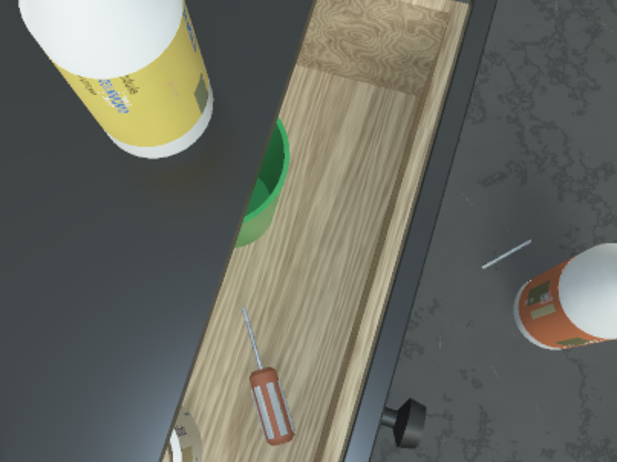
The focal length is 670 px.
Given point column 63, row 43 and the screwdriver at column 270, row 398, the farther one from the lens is the screwdriver at column 270, row 398.
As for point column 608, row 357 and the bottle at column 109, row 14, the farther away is point column 608, row 357.
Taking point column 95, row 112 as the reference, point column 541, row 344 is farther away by thirty-two centimetres.
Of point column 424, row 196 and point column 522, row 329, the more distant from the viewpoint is point column 522, row 329.
